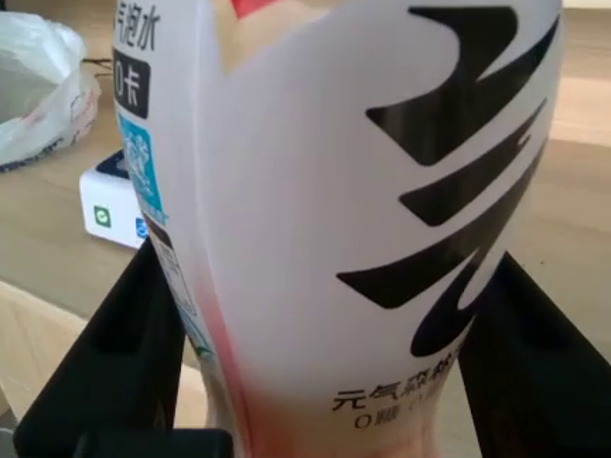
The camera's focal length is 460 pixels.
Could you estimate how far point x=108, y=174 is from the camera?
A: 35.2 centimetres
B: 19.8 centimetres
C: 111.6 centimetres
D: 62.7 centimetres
A

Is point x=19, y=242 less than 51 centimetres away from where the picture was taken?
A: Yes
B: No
A

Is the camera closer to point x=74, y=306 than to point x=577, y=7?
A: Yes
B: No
A

